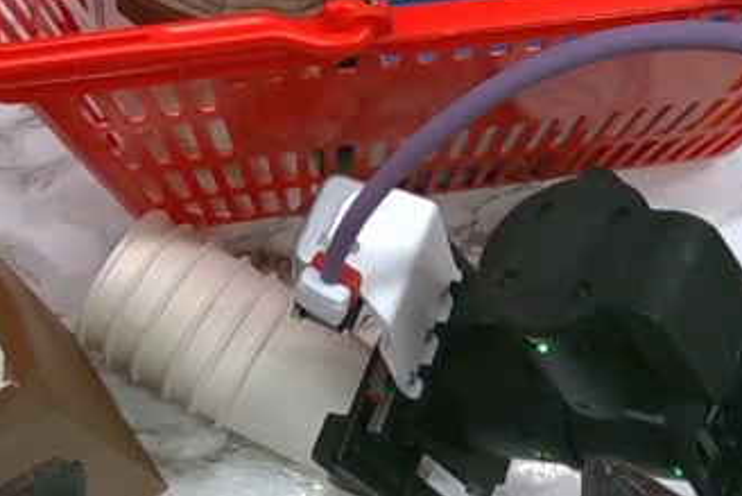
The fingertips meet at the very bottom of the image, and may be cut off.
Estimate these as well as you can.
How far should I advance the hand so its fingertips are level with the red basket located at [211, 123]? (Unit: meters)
0.256
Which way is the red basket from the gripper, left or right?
left
